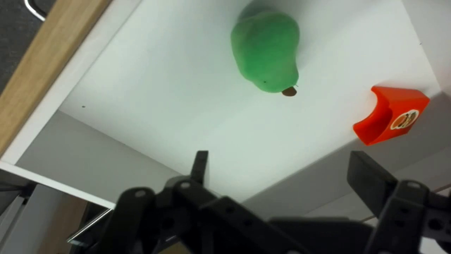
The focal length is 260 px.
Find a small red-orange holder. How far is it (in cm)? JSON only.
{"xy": [398, 113], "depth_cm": 31.5}
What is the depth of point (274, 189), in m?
0.468
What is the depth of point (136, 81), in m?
0.300
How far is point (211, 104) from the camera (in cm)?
32.9
